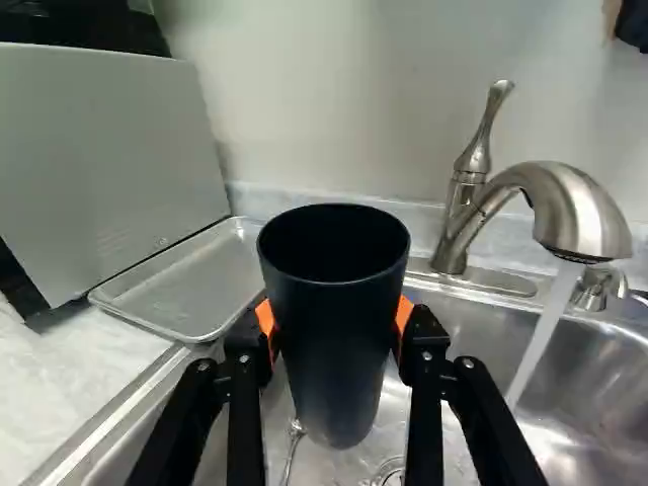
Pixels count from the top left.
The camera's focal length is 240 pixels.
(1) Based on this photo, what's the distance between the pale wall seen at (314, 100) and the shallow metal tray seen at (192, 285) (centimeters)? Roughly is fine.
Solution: 39 centimeters
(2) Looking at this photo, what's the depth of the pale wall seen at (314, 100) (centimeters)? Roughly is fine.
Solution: 45 centimeters
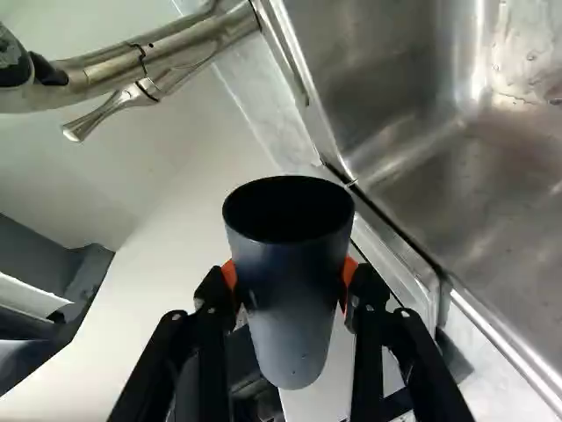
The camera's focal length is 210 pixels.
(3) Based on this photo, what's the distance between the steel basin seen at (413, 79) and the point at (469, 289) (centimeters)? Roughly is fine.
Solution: 26 centimeters
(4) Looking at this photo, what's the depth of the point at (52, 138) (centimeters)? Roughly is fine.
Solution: 34 centimeters
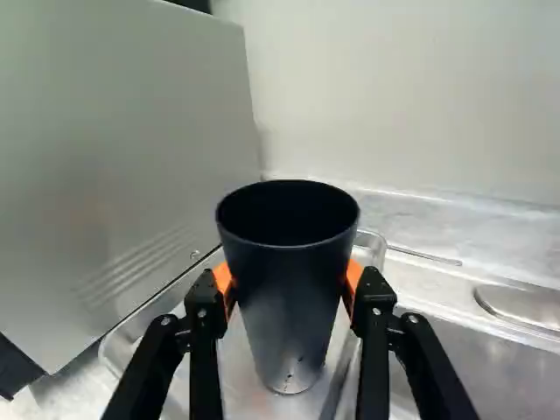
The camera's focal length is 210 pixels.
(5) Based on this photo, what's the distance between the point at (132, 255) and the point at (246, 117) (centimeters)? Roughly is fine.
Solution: 25 centimeters
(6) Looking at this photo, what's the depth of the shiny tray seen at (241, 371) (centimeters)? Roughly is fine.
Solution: 20 centimeters
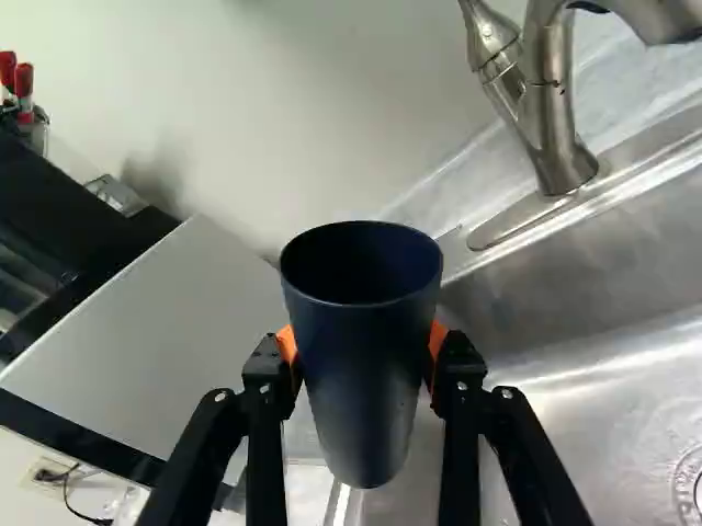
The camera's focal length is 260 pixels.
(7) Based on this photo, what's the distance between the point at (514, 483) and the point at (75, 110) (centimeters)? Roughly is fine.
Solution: 81 centimeters
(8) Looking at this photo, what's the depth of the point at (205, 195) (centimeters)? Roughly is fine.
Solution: 54 centimeters
